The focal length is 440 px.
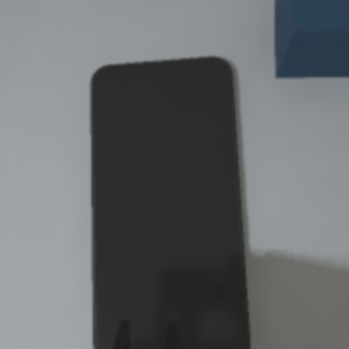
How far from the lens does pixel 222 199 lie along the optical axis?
8.14 inches

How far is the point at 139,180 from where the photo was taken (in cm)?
21.0

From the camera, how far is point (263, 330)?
0.20 m

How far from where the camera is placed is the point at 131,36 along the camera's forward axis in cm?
23.8

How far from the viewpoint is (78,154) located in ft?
0.73
